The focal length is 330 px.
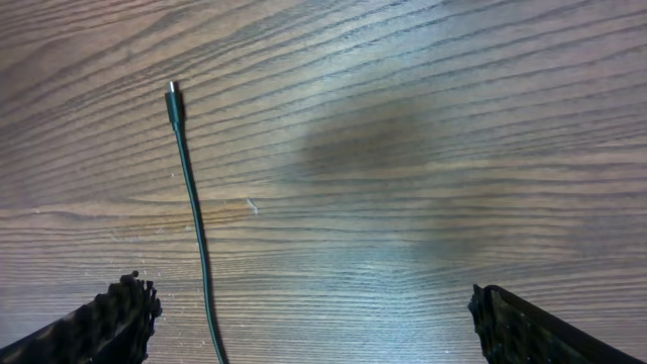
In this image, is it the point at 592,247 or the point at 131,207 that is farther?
the point at 131,207

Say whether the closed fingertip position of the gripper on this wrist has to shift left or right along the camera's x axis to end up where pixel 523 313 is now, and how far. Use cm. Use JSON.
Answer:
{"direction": "right", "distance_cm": 4.7}

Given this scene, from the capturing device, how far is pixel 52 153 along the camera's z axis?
0.256 meters

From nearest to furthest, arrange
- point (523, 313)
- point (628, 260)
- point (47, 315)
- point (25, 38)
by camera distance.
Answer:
1. point (523, 313)
2. point (628, 260)
3. point (25, 38)
4. point (47, 315)

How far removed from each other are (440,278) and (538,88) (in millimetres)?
134

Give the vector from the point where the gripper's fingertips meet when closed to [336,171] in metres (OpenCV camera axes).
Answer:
(0.011, -0.041, 0.125)

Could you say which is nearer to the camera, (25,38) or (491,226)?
(491,226)

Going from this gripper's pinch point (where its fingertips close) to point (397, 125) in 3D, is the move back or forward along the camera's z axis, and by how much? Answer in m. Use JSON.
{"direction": "forward", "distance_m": 0.110}

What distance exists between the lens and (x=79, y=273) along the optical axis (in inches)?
11.11

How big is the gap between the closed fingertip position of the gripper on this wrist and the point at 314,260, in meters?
0.146

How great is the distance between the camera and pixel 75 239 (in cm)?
27.3

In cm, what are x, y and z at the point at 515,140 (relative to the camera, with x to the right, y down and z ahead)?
(11.7, -2.4, 19.5)

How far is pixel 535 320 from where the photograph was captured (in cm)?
7.2

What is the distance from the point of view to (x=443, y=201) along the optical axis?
212mm

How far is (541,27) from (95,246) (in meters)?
0.352

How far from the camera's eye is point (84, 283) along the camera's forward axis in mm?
284

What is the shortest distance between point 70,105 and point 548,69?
32.1 centimetres

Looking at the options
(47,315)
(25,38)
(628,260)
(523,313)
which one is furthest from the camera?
(47,315)

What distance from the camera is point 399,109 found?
20.2cm

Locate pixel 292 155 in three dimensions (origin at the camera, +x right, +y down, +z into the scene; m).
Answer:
(-0.019, -0.017, 0.222)

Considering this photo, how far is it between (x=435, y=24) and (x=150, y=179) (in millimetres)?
221

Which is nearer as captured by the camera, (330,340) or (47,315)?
(330,340)

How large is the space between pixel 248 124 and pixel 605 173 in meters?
0.221

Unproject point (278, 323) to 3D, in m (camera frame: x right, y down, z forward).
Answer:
(-0.033, 0.113, 0.258)

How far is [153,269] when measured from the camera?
0.875ft

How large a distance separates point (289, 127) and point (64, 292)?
0.260 meters

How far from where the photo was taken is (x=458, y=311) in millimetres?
229
